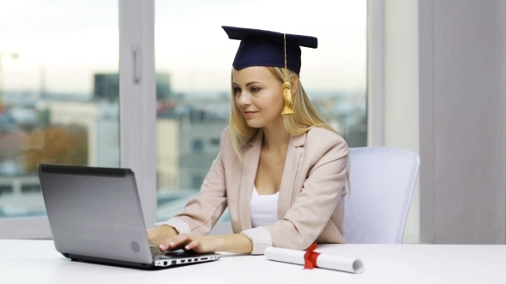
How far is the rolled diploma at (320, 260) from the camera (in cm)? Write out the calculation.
Edge pixels: (264, 252), (364, 266)
Physical size ≈ 21.7 cm
Size in pixels = √((364 - 264)² + (266 - 252)²) = 101 px
Focal length ≈ 750 px
Depth = focal length × physical size / size in pixels = 750 × 21.7 / 101 = 161.1 cm
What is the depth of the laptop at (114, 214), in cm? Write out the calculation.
Edge pixels: (54, 245), (220, 255)
Physical size ≈ 36.3 cm
Size in pixels = √((220 - 54)² + (255 - 245)²) = 166 px
Depth = focal length × physical size / size in pixels = 750 × 36.3 / 166 = 164.0 cm
